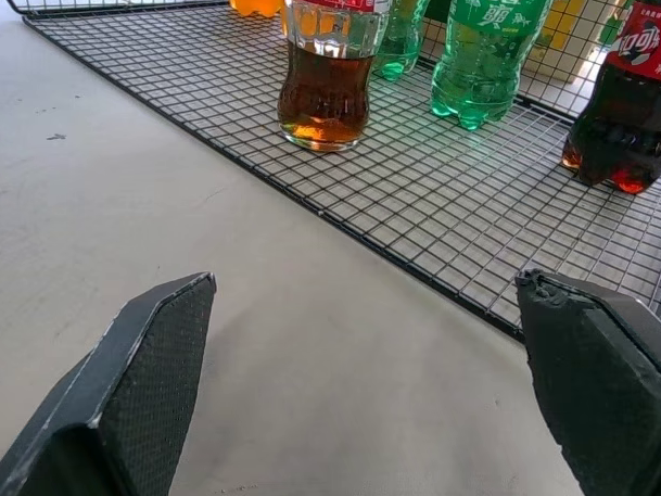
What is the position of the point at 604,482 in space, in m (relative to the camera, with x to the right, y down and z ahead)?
(0.044, 0.038, 0.069)

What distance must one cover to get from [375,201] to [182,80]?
0.566ft

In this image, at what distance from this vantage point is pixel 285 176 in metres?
0.228

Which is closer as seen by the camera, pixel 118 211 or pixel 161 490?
pixel 161 490

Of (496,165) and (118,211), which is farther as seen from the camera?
(496,165)

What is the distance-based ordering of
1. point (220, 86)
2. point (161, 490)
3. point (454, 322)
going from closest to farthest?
point (161, 490) → point (454, 322) → point (220, 86)

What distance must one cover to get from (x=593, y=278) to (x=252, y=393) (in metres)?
0.171

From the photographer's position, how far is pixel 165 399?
0.237 feet

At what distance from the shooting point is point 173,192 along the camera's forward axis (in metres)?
0.198

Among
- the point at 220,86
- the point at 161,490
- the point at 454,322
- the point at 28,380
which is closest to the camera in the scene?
the point at 161,490

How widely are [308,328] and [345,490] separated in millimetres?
54

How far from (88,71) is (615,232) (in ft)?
1.142

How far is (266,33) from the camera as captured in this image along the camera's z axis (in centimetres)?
41.0

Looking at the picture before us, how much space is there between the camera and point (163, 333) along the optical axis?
7.3cm

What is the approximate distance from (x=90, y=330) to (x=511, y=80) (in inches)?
11.67

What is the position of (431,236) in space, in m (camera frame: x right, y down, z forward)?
(0.049, -0.006, 0.208)

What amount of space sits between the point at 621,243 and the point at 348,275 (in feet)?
0.535

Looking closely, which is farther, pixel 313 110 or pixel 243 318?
pixel 313 110

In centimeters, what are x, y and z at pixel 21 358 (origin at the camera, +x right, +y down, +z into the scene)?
(-9.1, 3.2, 12.3)

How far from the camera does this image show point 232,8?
459 millimetres

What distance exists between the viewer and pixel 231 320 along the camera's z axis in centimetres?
14.6

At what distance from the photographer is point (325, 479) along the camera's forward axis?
0.112 metres

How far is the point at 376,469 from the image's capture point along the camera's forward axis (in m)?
0.117
